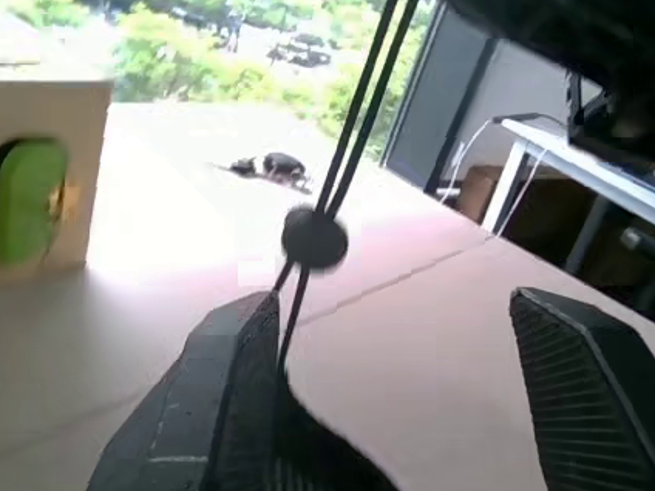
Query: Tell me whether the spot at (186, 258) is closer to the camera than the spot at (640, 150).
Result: no
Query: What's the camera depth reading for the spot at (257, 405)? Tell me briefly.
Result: 7.8 centimeters.
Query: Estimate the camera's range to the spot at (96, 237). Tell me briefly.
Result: Looks like 41.7 centimeters.
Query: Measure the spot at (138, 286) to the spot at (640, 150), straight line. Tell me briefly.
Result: Just about 31.0 centimeters.
